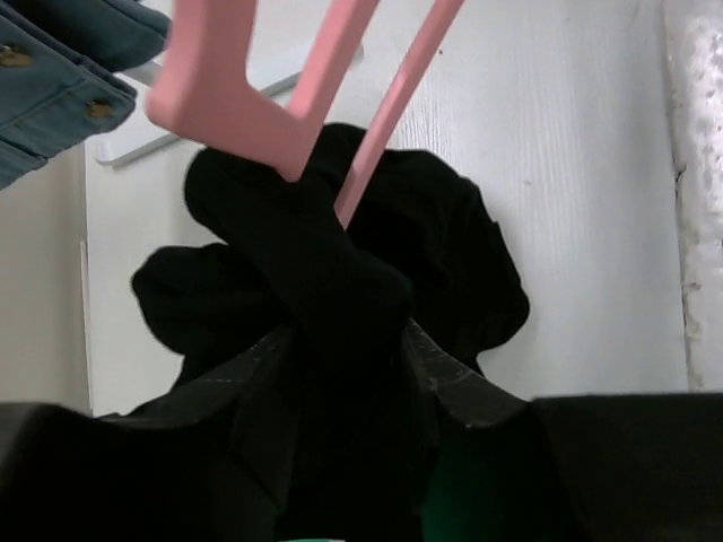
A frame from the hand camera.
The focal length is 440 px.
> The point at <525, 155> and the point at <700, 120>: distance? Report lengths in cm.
13.6 cm
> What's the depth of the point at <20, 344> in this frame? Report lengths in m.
0.551 m
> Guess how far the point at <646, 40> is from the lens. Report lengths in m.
0.371 m
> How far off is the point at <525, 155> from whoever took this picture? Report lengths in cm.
40.5 cm
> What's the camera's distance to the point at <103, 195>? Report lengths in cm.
60.3 cm
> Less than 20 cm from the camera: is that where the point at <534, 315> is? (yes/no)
No
